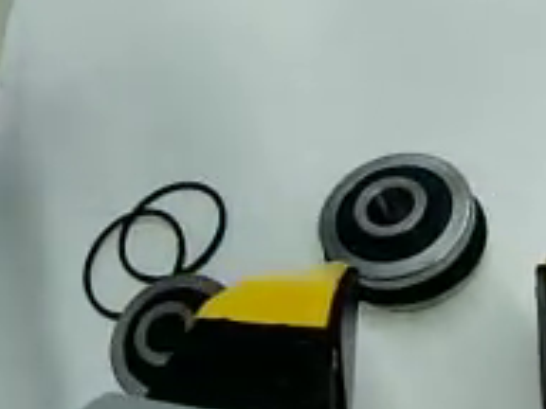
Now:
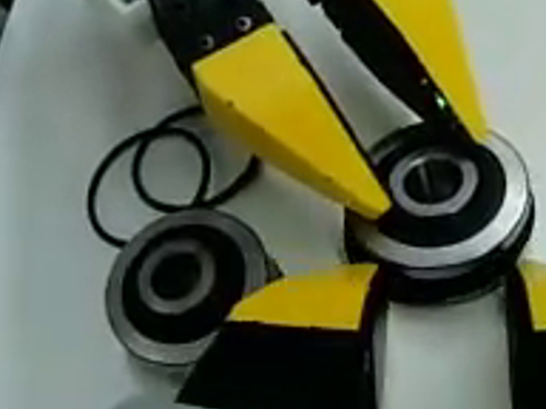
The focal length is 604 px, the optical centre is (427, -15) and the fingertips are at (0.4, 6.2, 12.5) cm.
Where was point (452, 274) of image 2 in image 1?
[409, 283]
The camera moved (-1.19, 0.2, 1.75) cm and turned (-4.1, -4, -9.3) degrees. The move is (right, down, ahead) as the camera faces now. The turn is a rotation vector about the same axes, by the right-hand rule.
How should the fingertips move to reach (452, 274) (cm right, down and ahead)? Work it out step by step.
Same point in image 1: (409, 283)
Lens distortion: too large to triangulate
Depth ≈ 11.4 cm
Right of the camera ≈ 0.5 cm
Down from the camera ≈ 6.0 cm
From the fingertips = (right, down, depth) − fingertips = (0.5, 6.0, 11.4) − (0.4, 6.2, 12.5) = (0.1, -0.2, -1.1) cm
Is that point where the fingertips would close? yes
